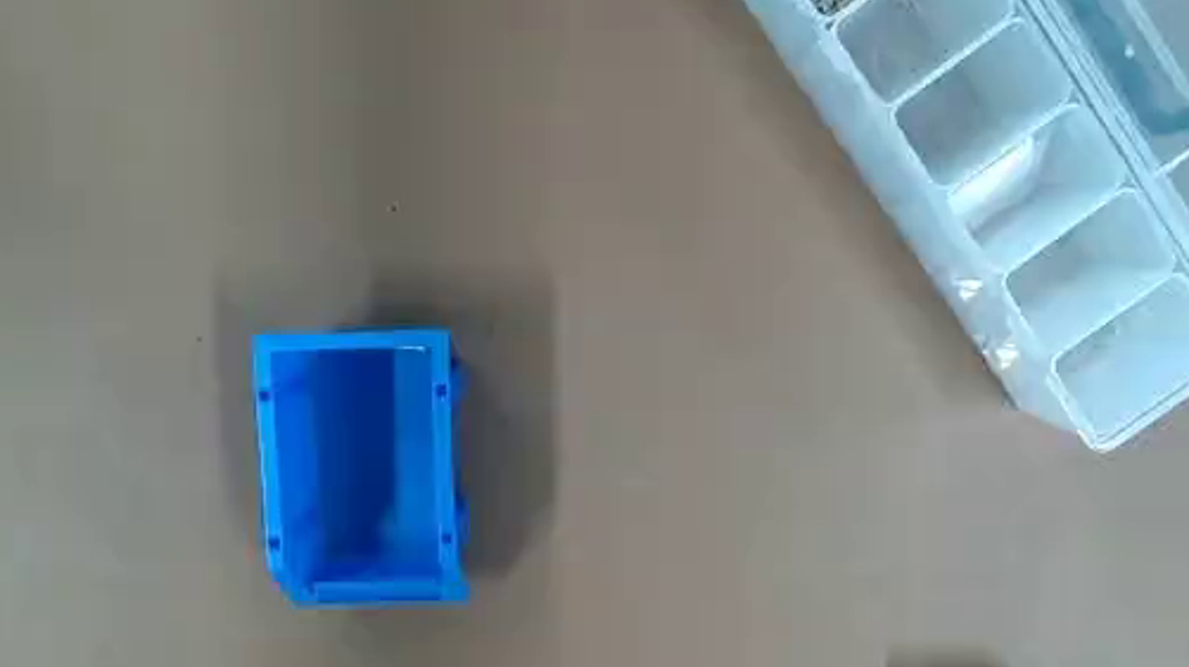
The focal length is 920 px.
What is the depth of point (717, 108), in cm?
58.5
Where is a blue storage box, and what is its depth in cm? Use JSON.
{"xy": [364, 528], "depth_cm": 61.5}
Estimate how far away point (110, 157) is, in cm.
58.8
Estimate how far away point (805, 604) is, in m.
0.625
